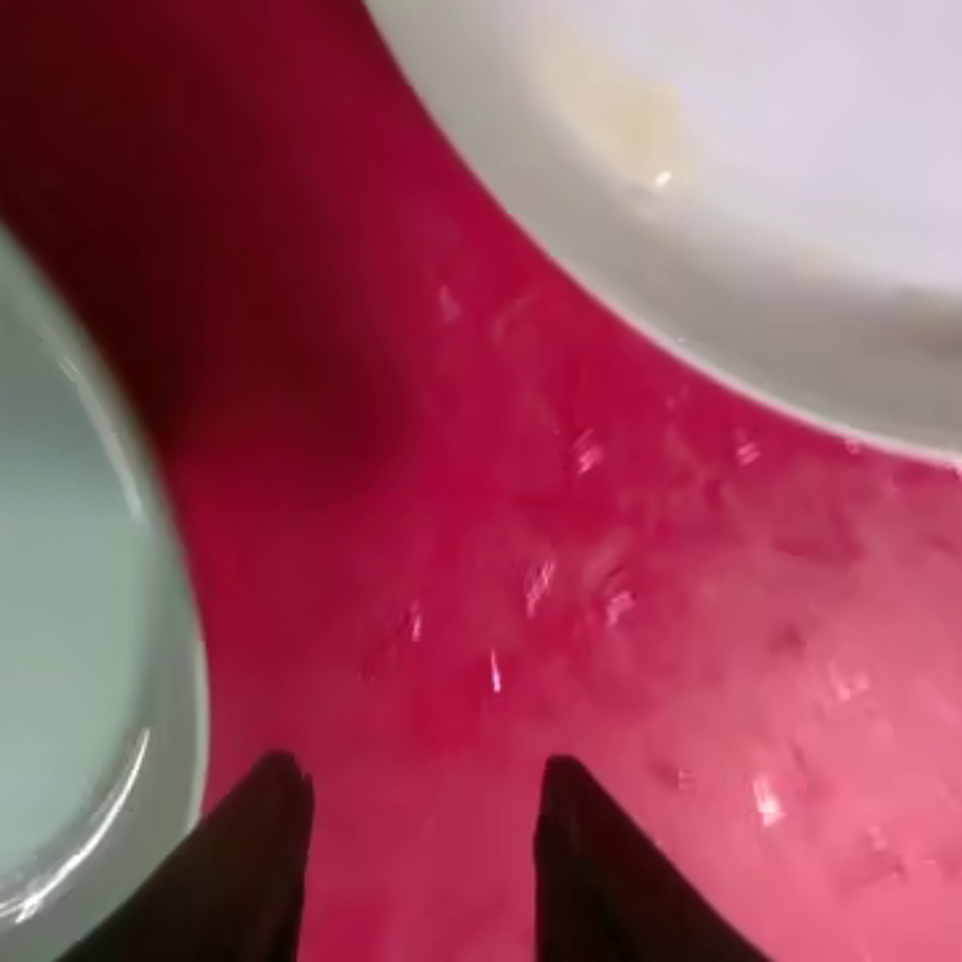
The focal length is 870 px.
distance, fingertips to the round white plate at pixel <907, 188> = 9 cm
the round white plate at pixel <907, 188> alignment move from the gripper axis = 6 cm to the right, then 6 cm up
